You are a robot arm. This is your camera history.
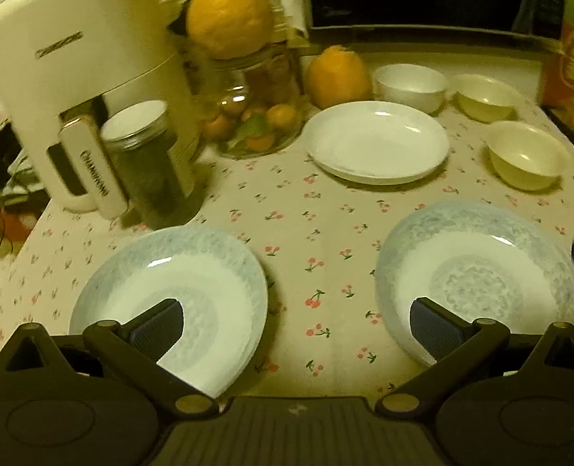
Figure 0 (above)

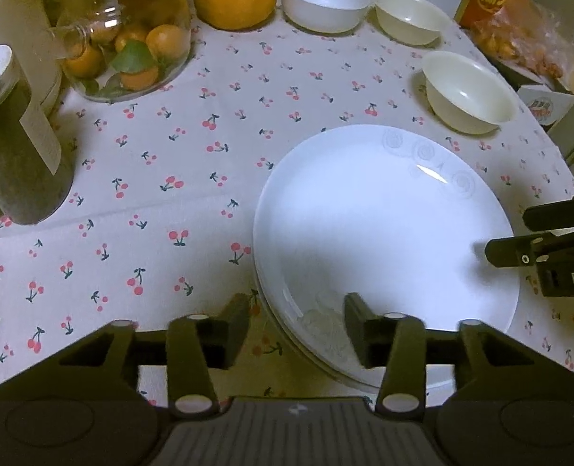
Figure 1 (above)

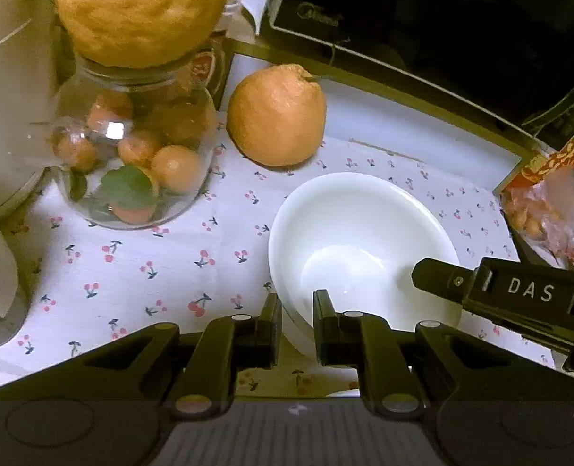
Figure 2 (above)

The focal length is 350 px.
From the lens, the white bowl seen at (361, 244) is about 8 inches away.
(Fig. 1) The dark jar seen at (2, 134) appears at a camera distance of 6 inches.
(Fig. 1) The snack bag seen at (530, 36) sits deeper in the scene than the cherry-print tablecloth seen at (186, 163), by 9 inches.
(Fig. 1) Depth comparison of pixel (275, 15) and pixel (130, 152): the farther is pixel (275, 15).
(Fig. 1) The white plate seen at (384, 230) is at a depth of 8 inches.
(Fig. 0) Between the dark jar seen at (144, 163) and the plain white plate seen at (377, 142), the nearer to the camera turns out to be the dark jar.
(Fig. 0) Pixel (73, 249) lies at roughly 14 inches from the camera.
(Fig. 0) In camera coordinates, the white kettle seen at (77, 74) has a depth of 11 inches.
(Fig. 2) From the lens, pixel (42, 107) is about 7 inches away.
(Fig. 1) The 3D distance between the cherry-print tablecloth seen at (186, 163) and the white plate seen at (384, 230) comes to 6 inches.
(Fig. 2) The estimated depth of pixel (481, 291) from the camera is 5 inches.
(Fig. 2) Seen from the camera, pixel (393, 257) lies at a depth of 8 inches.
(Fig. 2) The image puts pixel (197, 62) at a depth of 11 inches.
